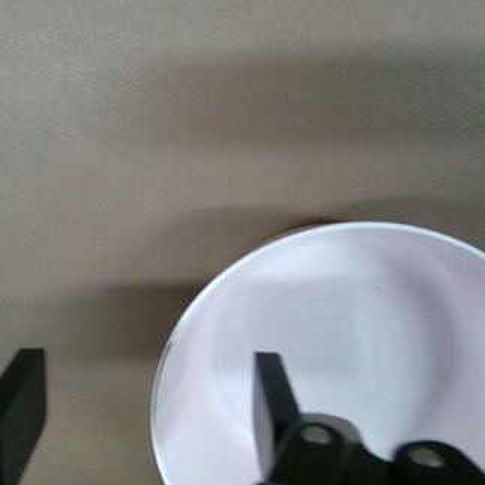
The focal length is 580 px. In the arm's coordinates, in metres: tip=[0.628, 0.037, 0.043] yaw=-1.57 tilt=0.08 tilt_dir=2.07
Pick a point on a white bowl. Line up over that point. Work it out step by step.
White bowl: at (406, 334)
Going straight down, the gripper lands at: (149, 398)
Gap right in the picture: about 0.083 m
Gap up in the picture: about 0.005 m
Picture right, in the arm's axes = (cos(yaw), sin(yaw)) = (cos(-1.57), sin(-1.57)) = (0.001, -1.000)
Picture up, in the arm's axes = (-sin(yaw), cos(yaw)) = (1.000, 0.001)
Move = gap right * picture right + gap up * picture up = 0.083 * (0.001, -1.000) + 0.005 * (1.000, 0.001) = (0.005, -0.083) m
New position = tip + move = (0.628, 0.037) + (0.005, -0.083) = (0.633, -0.046) m
Distance to move = sqrt(0.005^2 + (-0.083)^2) = 0.083 m
Lined up to begin with (within 0.02 m)? 0.083 >= 0.02, so no
